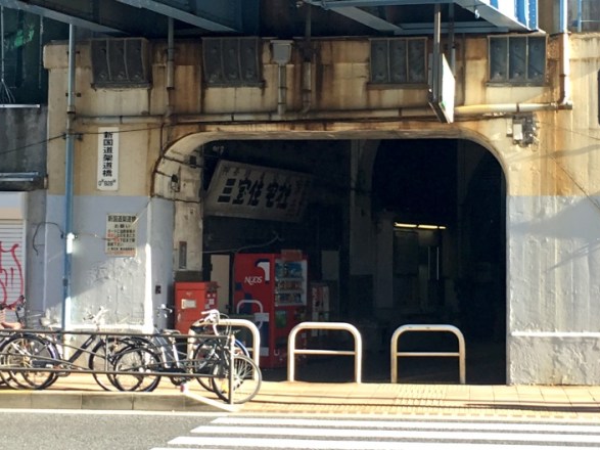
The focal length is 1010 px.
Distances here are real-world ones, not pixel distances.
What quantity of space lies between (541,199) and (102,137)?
747cm

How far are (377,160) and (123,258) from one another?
405 inches

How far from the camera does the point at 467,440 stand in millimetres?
11457

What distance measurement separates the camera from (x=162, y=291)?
17.8m

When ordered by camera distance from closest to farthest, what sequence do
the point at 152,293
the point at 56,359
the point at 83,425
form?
the point at 83,425 < the point at 56,359 < the point at 152,293

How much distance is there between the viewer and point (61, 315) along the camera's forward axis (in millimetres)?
17357

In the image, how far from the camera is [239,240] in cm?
2128

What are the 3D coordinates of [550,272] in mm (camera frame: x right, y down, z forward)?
(4035, 766, 16255)

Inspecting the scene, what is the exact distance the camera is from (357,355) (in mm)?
15788

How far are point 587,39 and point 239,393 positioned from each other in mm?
7868

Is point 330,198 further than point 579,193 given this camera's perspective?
Yes

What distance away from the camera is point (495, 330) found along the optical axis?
89.0 feet

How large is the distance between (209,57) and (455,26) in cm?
412

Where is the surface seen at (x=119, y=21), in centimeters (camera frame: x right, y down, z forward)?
(-299, -335, 1674)

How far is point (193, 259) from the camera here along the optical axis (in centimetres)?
1891

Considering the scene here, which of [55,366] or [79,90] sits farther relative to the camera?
[79,90]

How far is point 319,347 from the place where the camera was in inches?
847

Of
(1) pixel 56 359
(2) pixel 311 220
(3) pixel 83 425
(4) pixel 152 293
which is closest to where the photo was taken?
(3) pixel 83 425

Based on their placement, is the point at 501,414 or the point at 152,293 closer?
the point at 501,414

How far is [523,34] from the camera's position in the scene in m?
16.2

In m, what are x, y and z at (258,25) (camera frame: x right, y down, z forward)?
(-0.71, -3.39, 17.18)

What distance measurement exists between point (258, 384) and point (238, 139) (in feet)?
20.0

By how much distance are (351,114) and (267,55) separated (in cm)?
174
